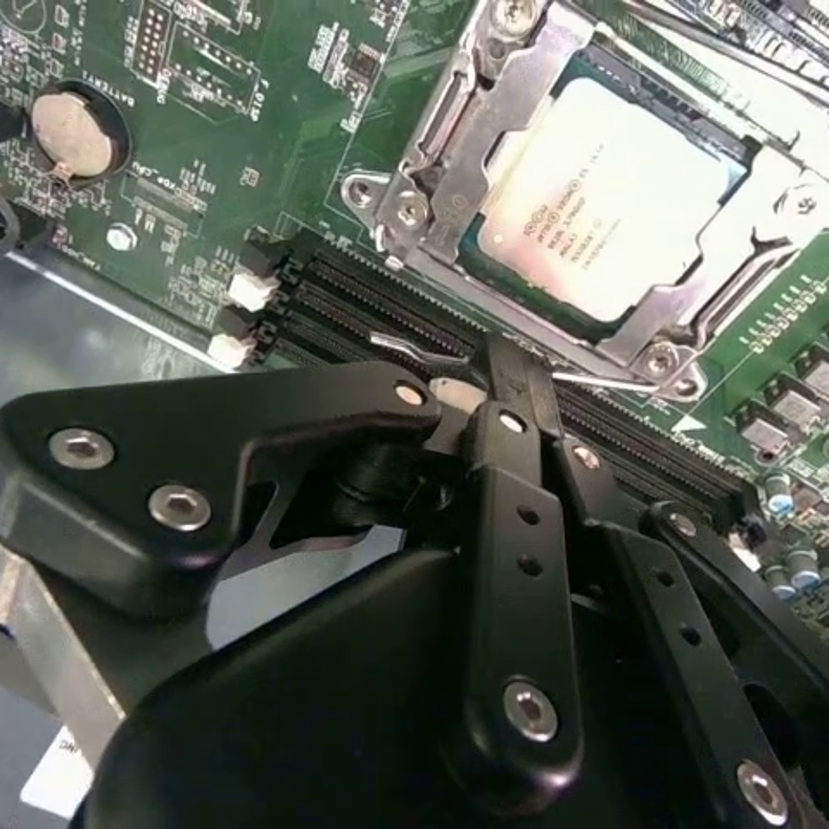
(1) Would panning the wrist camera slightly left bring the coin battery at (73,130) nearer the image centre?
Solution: yes
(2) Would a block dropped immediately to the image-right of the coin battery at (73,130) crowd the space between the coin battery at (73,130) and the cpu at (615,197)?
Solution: yes
